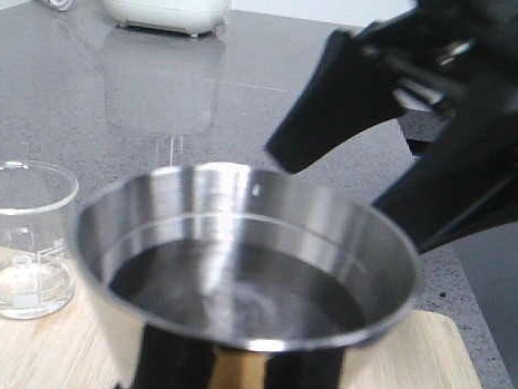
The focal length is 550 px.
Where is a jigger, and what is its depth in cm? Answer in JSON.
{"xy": [235, 275], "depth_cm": 10.0}
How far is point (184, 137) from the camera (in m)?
0.539
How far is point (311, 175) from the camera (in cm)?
49.1
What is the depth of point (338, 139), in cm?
28.4
